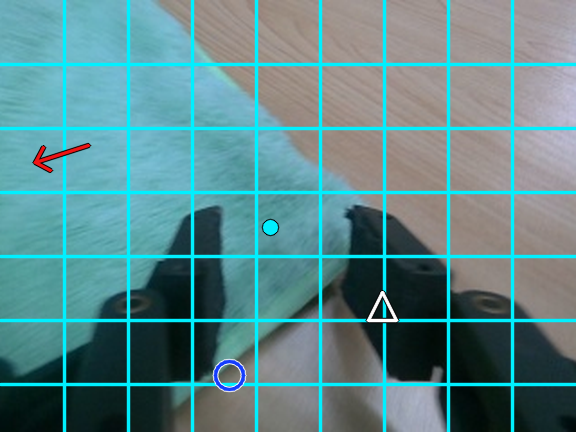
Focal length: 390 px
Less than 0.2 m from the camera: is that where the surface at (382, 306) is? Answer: yes
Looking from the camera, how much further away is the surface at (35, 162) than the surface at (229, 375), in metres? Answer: The surface at (35, 162) is more remote from the camera than the surface at (229, 375) by 0.022 m.
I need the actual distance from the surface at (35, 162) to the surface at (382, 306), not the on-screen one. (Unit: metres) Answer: The straight-line distance between the surface at (35, 162) and the surface at (382, 306) is 0.120 m.
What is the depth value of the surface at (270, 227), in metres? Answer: The camera depth at the surface at (270, 227) is 0.099 m.
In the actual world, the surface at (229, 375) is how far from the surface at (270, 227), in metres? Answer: The distance separating the surface at (229, 375) and the surface at (270, 227) is roughly 0.042 m.
